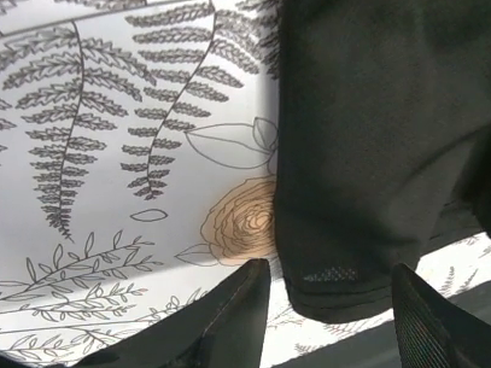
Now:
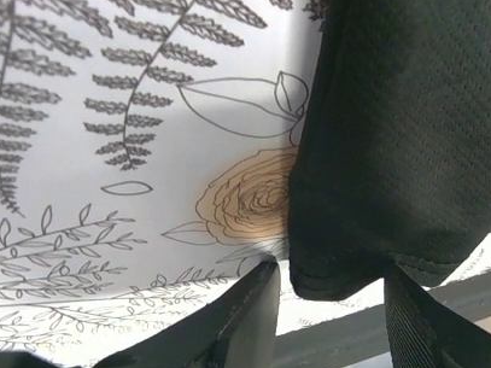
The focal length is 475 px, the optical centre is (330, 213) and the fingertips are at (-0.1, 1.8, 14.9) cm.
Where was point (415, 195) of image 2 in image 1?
[369, 209]
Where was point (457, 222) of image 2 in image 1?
[408, 232]
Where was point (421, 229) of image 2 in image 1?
[383, 240]
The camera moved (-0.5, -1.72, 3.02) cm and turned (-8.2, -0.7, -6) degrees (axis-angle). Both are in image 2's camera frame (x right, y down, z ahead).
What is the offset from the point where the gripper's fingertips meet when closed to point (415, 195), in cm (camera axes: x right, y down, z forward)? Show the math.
Match in image 1: (369, 209)
Lens distortion: small
Without the rotation = (369, 209) rotated by (8.2, 0.7, 6) degrees = (379, 145)
Disparity in y = 145 - 195 = -50 px
Pixels from centre = 145 - 213 = -68 px
Depth = (focal length × move down - pixels from centre × move ahead) / disparity = (475 × (-1.72) - (-68) × 3.02) / (-50) = (-817 - (-205.36)) / (-50) = -611.64 / (-50) = 12.2 cm
Right of the camera = (x - centre x) × depth / focal length = (415 - 330) × 12.2 / 475 = 2.2 cm
Down from the camera = (y - centre y) × depth / focal length = (195 - 213) × 12.2 / 475 = -0.5 cm
From the fingertips = (right, down, depth) - fingertips = (2.2, -0.5, 12.2) - (-0.1, 1.8, 14.9) = (2.3, -2.3, -2.7) cm
Between the fingers? no
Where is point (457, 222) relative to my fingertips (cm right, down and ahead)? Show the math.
Match in image 1: (408, 232)
Lens distortion: small
Without the rotation = (408, 232) rotated by (8.2, 0.7, 6) degrees = (415, 172)
Disparity in y = 172 - 222 = -50 px
Pixels from centre = 172 - 213 = -41 px
Depth = (focal length × move down - pixels from centre × move ahead) / disparity = (475 × (-1.72) - (-41) × 3.02) / (-50) = (-817 - (-123.82)) / (-50) = -693.18 / (-50) = 13.9 cm
Right of the camera = (x - centre x) × depth / focal length = (457 - 330) × 13.9 / 475 = 3.7 cm
Down from the camera = (y - centre y) × depth / focal length = (222 - 213) × 13.9 / 475 = 0.3 cm
From the fingertips = (right, down, depth) - fingertips = (3.7, 0.3, 13.9) - (-0.1, 1.8, 14.9) = (3.8, -1.5, -1.0) cm
Between the fingers? maybe
